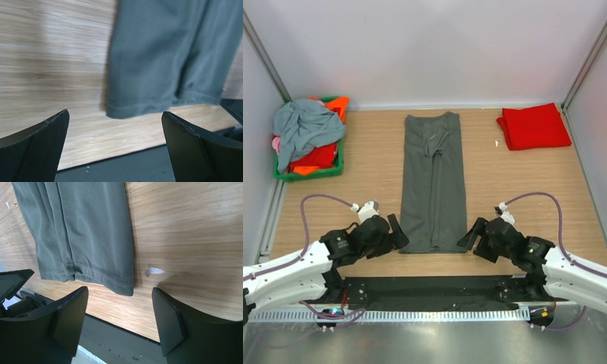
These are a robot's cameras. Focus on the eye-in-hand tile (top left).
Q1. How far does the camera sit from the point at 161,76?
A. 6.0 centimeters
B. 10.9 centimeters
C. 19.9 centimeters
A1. C.

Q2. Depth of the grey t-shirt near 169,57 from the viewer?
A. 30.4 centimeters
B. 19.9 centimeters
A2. B.

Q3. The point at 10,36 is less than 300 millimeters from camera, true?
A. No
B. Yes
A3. B.

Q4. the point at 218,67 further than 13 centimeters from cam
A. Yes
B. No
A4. A.

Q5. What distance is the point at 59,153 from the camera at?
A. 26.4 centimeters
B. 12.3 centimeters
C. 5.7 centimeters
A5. B.

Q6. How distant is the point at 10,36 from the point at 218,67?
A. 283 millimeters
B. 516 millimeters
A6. A.

